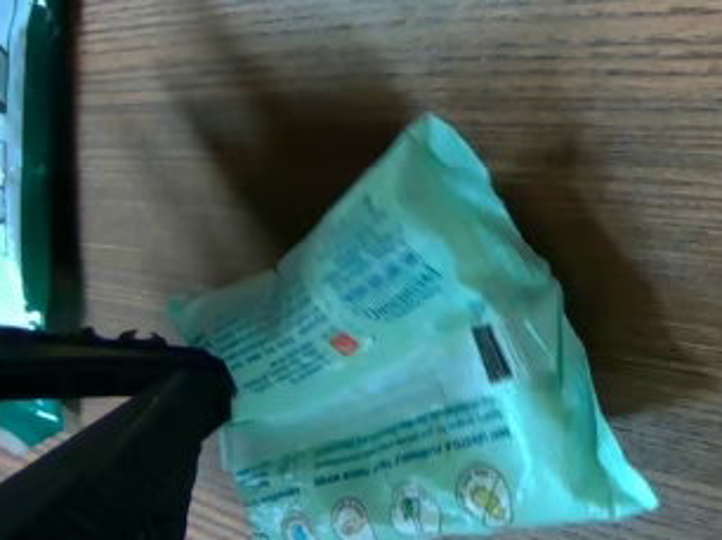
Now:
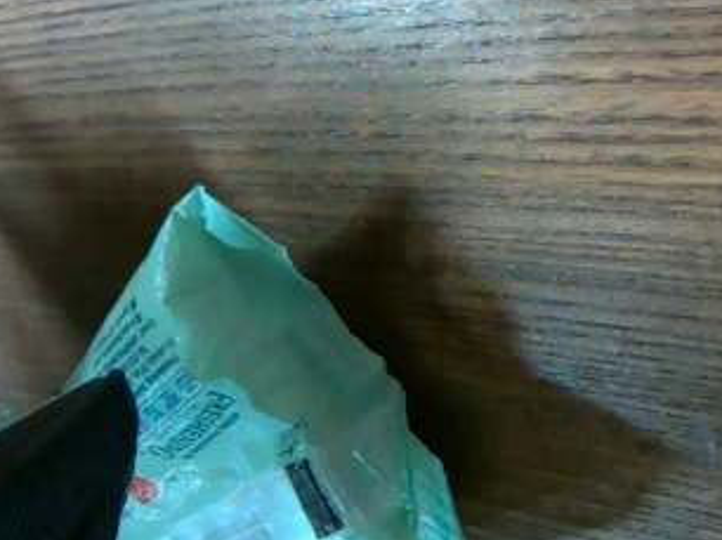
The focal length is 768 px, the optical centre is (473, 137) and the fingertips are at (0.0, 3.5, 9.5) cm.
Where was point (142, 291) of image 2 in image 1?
[375, 189]
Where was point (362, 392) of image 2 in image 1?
[533, 282]
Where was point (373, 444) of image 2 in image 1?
[539, 320]
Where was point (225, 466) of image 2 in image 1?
[417, 329]
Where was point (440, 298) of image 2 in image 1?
[581, 185]
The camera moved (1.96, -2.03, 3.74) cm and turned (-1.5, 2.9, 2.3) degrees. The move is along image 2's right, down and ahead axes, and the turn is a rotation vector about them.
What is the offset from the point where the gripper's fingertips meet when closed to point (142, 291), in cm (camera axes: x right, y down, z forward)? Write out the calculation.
Match in image 1: (375, 189)
Lens distortion: small
With the camera's turn undone = (375, 189) rotated by (1.5, -2.9, -2.3) degrees = (337, 174)
Shift in x = 337 − 142 = 195 px
Pixels from centre = 337 − 473 = -136 px
Depth = (focal length × move right − pixels from centre × move ahead) ÷ shift = (768 × 1.96 − (-136) × 3.74) ÷ 195 = (1505.28 − (-508.64)) ÷ 195 = 2013.92 ÷ 195 = 10.3 cm
Right of the camera = (x − centre x) × depth ÷ focal length = (142 − 473) × 10.3 ÷ 768 = -4.4 cm
Down from the camera = (y − centre y) × depth ÷ focal length = (291 − 137) × 10.3 ÷ 768 = 2.1 cm
From the fingertips = (right, down, depth) − fingertips = (-4.4, 2.1, 10.3) − (0.0, 3.5, 9.5) = (-4.4, -1.4, 0.8) cm
Would the fingertips close on that exact spot? maybe
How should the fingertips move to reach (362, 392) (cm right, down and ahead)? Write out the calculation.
Match in image 1: (533, 282)
Lens distortion: small
With the camera's turn undone = (533, 282) rotated by (1.5, -2.9, -2.3) degrees = (499, 259)
Shift in x = 499 − 362 = 137 px
Pixels from centre = 499 − 473 = 26 px
Depth = (focal length × move right − pixels from centre × move ahead) ÷ shift = (768 × 1.96 − 26 × 3.74) ÷ 137 = (1505.28 − 97.24) ÷ 137 = 1408.04 ÷ 137 = 10.3 cm
Right of the camera = (x − centre x) × depth ÷ focal length = (362 − 473) × 10.3 ÷ 768 = -1.5 cm
Down from the camera = (y − centre y) × depth ÷ focal length = (392 − 137) × 10.3 ÷ 768 = 3.4 cm
From the fingertips = (right, down, depth) − fingertips = (-1.5, 3.4, 10.3) − (0.0, 3.5, 9.5) = (-1.5, -0.1, 0.8) cm
Would the fingertips close on that exact spot? maybe
